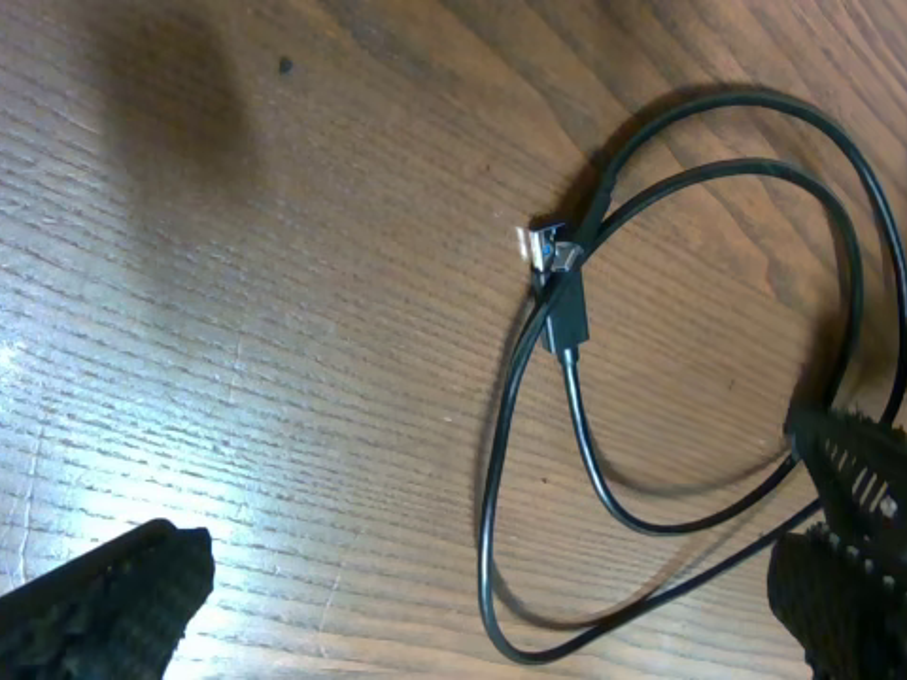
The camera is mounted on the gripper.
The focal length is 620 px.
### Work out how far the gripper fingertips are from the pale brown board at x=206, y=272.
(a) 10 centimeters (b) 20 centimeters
(a) 10 centimeters

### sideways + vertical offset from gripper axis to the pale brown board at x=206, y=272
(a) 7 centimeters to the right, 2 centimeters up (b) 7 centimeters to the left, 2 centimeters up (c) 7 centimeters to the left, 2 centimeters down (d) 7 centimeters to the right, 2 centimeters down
(b) 7 centimeters to the left, 2 centimeters up

